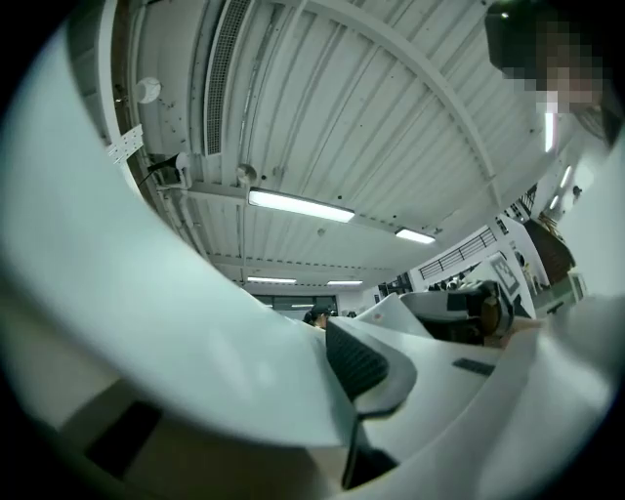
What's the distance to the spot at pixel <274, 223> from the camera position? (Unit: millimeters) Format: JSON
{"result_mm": 2296}
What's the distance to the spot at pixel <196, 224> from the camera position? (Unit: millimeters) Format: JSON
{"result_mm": 1615}
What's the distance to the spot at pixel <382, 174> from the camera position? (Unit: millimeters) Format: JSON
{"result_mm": 1627}
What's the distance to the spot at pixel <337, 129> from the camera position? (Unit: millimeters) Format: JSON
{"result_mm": 1165}
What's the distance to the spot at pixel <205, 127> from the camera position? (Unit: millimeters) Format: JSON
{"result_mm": 761}
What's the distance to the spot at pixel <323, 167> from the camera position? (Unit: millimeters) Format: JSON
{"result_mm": 1533}
